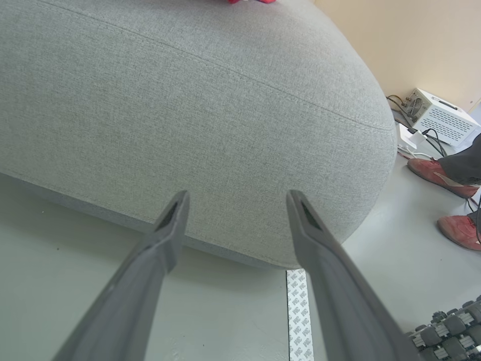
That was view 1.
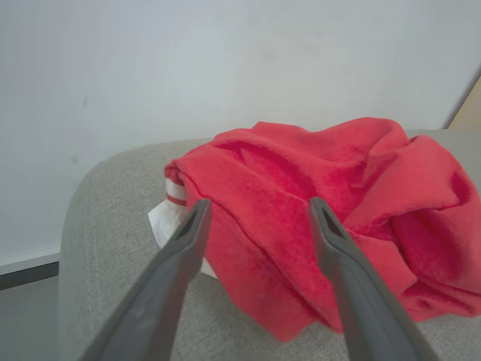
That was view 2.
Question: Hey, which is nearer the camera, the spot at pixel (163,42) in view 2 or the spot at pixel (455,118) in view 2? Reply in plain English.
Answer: The spot at pixel (163,42) in view 2 is the nearer one.

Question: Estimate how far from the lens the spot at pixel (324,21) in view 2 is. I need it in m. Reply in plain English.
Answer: Approximately 0.430 m.

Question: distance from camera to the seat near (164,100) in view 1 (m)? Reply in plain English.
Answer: Estimated at 0.232 m.

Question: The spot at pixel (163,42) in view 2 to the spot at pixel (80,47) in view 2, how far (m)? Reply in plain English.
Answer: Approximately 0.101 m.

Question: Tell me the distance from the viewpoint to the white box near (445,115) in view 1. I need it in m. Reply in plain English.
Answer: Around 1.205 m.

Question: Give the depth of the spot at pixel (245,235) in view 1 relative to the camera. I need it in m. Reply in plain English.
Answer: Around 0.306 m.

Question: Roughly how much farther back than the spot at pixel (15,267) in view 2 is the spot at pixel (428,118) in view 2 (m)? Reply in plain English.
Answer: 0.289 m.

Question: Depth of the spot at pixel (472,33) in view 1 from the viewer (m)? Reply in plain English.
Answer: Maybe 1.145 m.

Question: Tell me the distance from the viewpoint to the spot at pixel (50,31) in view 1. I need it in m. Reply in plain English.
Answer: 0.216 m or so.

